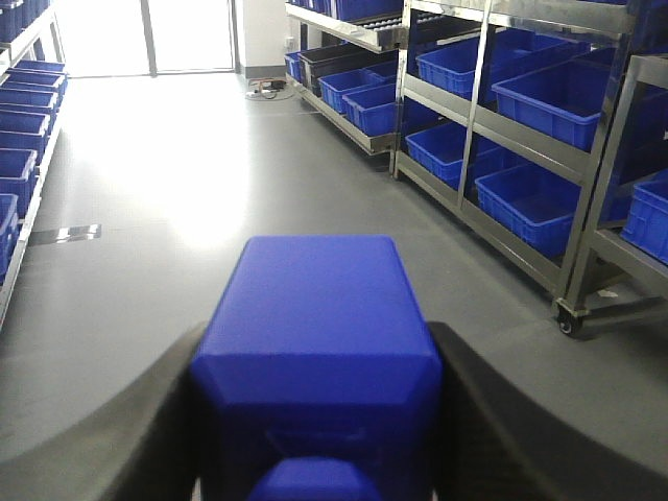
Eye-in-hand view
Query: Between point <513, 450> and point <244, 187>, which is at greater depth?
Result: point <244, 187>
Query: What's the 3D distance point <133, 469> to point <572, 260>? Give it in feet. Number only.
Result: 5.8
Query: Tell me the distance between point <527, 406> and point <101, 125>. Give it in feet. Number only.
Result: 13.3
